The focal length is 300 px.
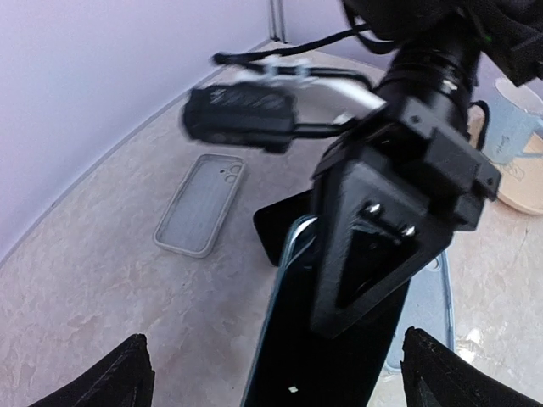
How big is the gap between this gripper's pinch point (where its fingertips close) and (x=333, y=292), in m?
0.05

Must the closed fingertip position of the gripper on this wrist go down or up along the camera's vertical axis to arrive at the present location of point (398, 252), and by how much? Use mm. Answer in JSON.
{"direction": "up", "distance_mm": 28}

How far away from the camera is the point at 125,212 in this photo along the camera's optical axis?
0.38 m

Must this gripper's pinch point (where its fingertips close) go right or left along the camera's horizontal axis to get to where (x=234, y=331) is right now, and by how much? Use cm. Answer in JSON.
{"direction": "left", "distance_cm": 3.8}

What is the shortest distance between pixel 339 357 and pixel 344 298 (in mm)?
33

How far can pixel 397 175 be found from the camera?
122 millimetres

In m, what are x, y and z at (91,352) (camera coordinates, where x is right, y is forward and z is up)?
(-0.202, 0.264, -0.166)

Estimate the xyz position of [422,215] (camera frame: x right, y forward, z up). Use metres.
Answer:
(0.067, 0.123, -0.005)

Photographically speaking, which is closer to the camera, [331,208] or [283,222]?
[331,208]

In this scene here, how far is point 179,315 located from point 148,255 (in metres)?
0.09

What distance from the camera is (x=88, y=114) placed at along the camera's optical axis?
42.1 centimetres

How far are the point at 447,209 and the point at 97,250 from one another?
1.267ft

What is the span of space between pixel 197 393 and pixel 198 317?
79mm

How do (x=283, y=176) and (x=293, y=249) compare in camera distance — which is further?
(x=283, y=176)

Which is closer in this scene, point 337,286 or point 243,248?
point 337,286

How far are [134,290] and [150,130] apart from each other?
0.29 m

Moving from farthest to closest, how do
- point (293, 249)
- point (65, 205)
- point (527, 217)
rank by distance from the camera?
point (65, 205) → point (527, 217) → point (293, 249)

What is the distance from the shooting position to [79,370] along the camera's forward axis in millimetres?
250

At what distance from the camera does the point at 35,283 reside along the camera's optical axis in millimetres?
318

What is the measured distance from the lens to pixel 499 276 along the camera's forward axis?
270 mm

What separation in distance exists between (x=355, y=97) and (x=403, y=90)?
0.04 meters

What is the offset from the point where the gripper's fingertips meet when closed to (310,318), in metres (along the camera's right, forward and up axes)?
(0.017, 0.038, -0.003)

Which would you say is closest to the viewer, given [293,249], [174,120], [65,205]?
[293,249]

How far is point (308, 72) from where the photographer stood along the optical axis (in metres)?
0.12

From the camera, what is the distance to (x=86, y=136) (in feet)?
1.43

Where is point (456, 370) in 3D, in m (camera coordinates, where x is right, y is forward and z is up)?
(0.050, 0.062, -0.045)

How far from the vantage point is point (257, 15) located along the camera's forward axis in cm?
62.5
